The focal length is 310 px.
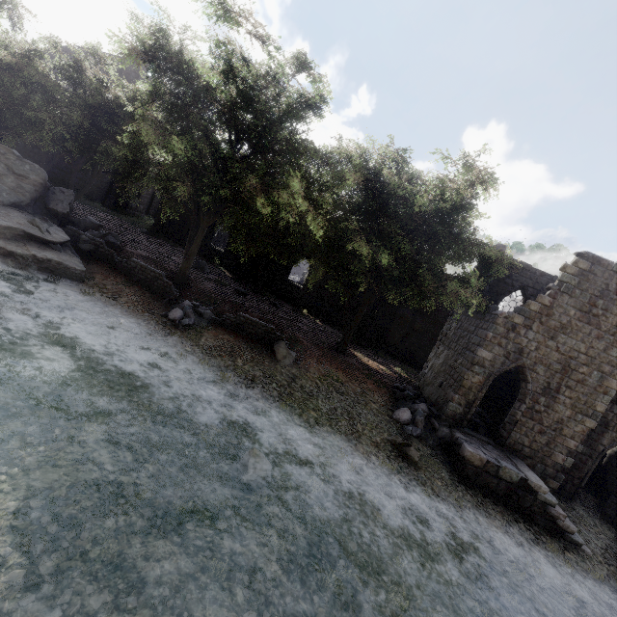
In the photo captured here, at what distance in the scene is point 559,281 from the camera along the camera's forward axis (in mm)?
13867

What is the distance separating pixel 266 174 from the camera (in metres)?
15.4

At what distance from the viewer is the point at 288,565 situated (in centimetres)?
673

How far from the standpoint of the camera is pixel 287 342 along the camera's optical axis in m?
15.0

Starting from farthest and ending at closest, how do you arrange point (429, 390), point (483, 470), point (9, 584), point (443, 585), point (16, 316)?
point (429, 390) > point (483, 470) > point (16, 316) > point (443, 585) > point (9, 584)

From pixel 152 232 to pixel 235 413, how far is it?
70.6 ft

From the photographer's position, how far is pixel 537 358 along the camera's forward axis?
14.2 metres

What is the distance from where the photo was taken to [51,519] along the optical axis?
5566 mm

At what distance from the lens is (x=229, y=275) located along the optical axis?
86.5 feet

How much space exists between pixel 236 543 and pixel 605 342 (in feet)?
55.3

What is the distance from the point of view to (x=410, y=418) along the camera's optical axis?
47.1ft

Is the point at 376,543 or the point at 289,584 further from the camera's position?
the point at 376,543

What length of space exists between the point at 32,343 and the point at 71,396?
8.25ft

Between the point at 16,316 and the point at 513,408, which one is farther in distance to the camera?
the point at 513,408

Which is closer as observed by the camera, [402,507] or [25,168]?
[402,507]

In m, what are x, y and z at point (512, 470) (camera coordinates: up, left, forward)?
(-6.57, -8.24, 12.47)

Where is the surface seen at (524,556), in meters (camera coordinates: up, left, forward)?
(-8.45, -7.37, 10.50)

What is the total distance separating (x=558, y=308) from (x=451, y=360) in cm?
534

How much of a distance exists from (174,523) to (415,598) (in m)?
5.99

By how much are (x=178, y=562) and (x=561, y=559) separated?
13.6 meters

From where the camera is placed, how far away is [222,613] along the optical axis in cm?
544

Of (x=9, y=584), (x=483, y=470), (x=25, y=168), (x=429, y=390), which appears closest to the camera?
(x=9, y=584)

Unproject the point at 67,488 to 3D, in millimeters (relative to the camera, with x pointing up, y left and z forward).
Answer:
(-3577, 4785, 6137)
